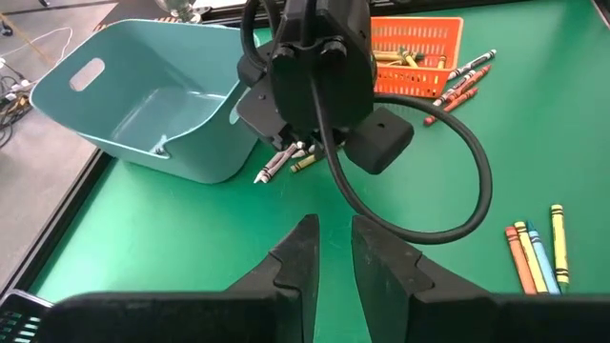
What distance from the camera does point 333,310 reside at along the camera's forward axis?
0.963 ft

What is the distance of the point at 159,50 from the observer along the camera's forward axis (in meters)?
0.477

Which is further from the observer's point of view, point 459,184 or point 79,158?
point 79,158

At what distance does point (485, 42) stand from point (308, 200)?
1.187 feet

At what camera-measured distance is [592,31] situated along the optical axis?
0.426m

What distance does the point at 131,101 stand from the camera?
1.647 feet

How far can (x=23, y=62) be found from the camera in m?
2.750

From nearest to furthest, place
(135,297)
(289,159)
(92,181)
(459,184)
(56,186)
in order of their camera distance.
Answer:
(135,297) < (459,184) < (289,159) < (92,181) < (56,186)

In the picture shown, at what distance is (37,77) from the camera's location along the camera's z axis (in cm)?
254.6

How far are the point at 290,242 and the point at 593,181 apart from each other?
0.374 metres

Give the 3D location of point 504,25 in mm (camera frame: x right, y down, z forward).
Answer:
(303, -230, 471)

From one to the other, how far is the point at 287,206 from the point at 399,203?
12.9 cm

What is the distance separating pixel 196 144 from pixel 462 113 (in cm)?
32.6

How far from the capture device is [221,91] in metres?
0.500

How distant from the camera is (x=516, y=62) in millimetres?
423

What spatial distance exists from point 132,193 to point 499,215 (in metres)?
0.459

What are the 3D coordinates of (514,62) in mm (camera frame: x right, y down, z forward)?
(286, -155, 424)

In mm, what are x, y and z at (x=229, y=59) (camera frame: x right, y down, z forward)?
(-114, -167, 448)

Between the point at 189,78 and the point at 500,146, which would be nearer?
the point at 500,146

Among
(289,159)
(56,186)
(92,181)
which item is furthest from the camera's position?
(56,186)

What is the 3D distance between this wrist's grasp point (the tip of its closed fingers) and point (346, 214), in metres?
0.241

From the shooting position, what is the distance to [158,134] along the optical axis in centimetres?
48.4

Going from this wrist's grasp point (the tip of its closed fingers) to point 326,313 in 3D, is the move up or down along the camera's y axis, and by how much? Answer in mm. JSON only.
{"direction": "down", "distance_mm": 114}

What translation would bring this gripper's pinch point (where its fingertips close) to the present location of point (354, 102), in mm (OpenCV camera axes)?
(17, -61, 70)

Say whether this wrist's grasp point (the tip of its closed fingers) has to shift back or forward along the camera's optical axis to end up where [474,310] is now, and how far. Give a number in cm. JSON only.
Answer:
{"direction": "back", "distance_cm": 6.9}

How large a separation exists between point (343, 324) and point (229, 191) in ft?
0.695

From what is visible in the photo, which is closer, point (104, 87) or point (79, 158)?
point (104, 87)
